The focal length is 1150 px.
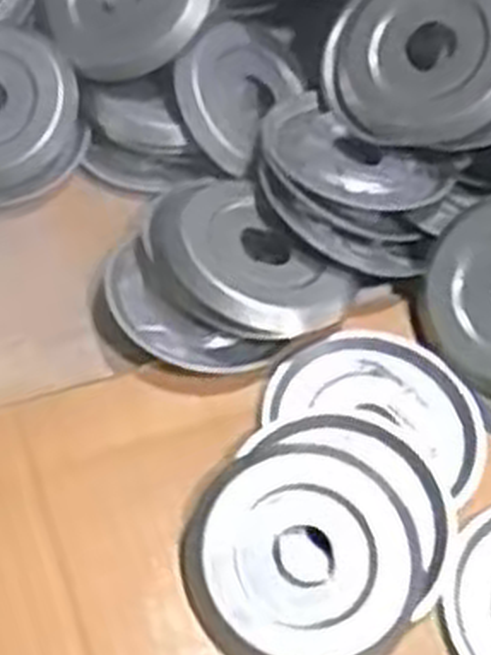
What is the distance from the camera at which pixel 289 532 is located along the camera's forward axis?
44.0 cm

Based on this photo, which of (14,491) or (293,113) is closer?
(14,491)

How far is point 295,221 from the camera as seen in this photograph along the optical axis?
0.51m

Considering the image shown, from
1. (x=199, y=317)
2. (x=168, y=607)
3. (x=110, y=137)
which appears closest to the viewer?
(x=168, y=607)

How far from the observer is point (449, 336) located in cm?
49.0

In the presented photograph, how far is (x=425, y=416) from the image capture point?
0.48 metres

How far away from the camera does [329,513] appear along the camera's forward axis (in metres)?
0.44

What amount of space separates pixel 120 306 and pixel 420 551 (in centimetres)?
15.5

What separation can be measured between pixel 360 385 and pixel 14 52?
223 mm

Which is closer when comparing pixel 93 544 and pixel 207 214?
pixel 93 544

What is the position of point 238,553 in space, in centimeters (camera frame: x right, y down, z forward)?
(-0.3, 8.4, 43.6)

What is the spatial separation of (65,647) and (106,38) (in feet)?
0.92

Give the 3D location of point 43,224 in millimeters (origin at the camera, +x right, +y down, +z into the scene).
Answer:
(-94, -48, 527)

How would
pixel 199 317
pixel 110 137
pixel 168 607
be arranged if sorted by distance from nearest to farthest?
pixel 168 607, pixel 199 317, pixel 110 137

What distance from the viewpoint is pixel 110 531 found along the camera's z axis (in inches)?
17.54

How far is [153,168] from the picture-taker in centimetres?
54.0

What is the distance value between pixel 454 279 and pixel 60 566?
19.9 centimetres

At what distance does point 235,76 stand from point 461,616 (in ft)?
0.86

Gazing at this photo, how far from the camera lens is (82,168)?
0.54m

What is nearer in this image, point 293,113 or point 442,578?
point 442,578

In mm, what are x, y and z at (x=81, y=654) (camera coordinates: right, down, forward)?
(-61, 119, 425)

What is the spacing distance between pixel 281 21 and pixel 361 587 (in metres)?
0.32

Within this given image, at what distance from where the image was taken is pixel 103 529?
445 mm
